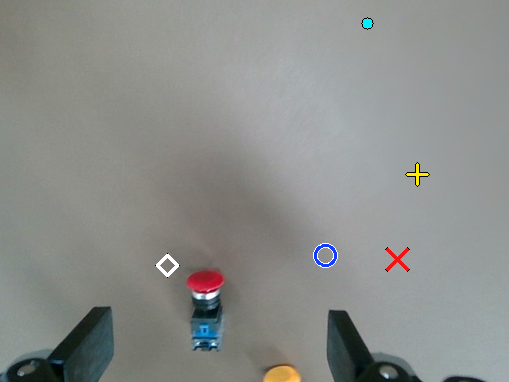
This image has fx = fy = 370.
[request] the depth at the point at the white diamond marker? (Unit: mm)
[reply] Approx. 408mm.
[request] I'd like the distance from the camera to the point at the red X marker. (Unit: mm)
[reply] Approx. 392mm.
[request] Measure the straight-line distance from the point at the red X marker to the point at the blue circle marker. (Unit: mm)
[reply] Approx. 76mm.
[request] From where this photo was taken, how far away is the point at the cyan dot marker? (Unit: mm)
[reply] Approx. 362mm.
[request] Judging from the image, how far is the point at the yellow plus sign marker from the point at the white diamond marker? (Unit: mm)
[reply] Approx. 285mm.
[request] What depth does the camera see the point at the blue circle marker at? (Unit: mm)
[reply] Approx. 396mm.
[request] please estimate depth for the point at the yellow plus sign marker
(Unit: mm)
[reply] Approx. 379mm.
